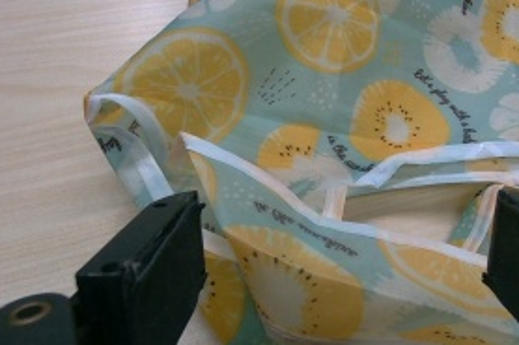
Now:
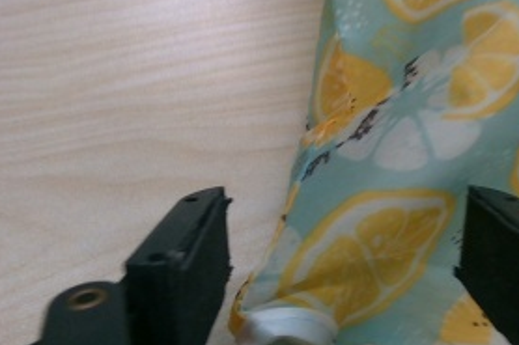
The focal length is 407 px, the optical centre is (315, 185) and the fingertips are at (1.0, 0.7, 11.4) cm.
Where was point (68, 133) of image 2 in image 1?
[10, 61]
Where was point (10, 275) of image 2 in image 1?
out of view
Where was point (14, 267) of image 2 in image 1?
out of view
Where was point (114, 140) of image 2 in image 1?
[44, 66]
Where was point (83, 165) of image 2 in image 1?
[18, 78]
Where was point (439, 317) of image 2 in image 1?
[255, 150]
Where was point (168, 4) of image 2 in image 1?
out of view
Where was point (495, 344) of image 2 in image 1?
[296, 169]
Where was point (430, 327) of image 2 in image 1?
[249, 158]
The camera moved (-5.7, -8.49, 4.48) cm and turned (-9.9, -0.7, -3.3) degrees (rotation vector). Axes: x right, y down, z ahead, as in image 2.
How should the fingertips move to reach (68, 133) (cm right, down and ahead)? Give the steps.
In image 1: (10, 61)
Lens distortion: small
Without the rotation = (10, 61) rotated by (9.9, 0.7, 3.3) degrees = (5, -38)
Disparity in y = -38 - 133 = -171 px
Pixels from centre = -38 - 185 = -223 px
Depth = (focal length × move down - pixels from centre × move ahead) / disparity = (407 × (-8.49) - (-223) × 4.48) / (-171) = (-3455.43 - (-999.04)) / (-171) = -2456.39 / (-171) = 14.4 cm
Right of the camera ≈ -8.9 cm
Down from the camera ≈ -1.8 cm
Offset = (right, down, depth) - fingertips = (-8.9, -1.8, 14.4) - (1.0, 0.7, 11.4) = (-9.9, -2.5, 3.0) cm
Is that point where the fingertips would close? no
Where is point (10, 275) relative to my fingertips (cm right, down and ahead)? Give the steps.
In image 1: out of view, so can't triangulate
Depth by eye ≈ 12.3 cm
Right of the camera ≈ -9.4 cm
Down from the camera ≈ 2.8 cm
Offset = (right, down, depth) - fingertips = (-9.4, 2.8, 12.3) - (1.0, 0.7, 11.4) = (-10.4, 2.1, 0.9) cm
Is that point where the fingertips would close? no
